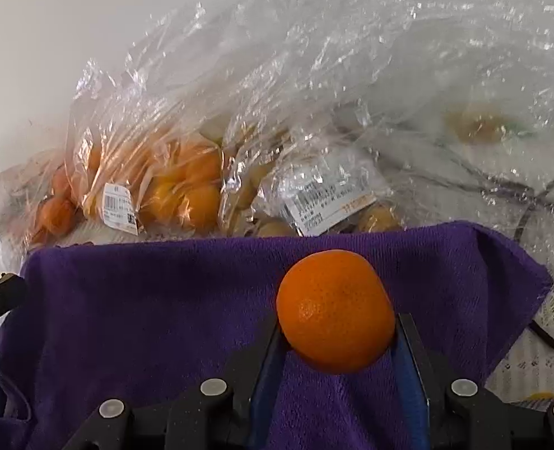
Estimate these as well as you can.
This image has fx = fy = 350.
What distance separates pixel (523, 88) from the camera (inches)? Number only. 6.0
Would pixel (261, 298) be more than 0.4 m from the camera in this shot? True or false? False
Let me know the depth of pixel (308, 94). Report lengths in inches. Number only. 7.9
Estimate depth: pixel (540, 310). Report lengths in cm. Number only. 13.1
